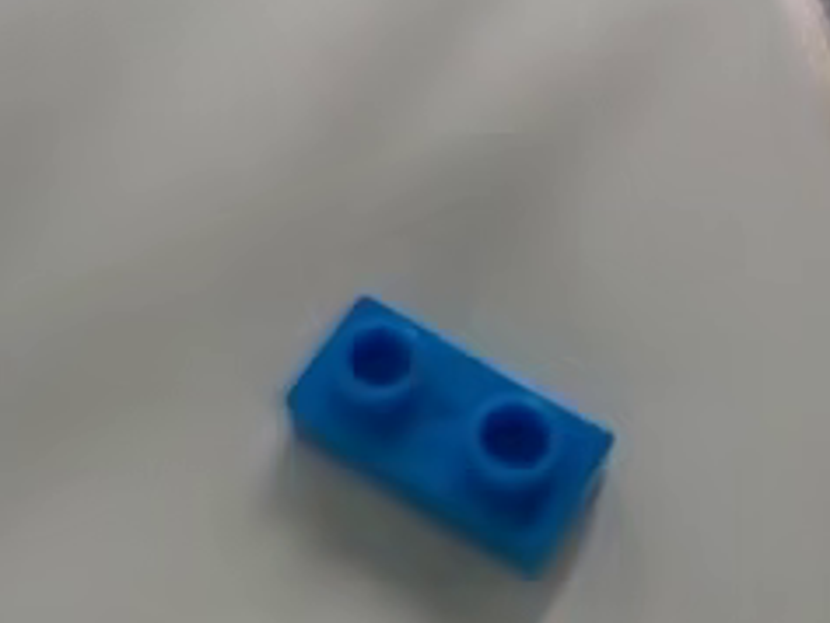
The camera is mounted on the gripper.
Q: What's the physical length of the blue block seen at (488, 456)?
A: Roughly 3.2 centimetres
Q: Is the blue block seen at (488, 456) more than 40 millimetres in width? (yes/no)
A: No
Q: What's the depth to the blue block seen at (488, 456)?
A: Roughly 14.1 centimetres
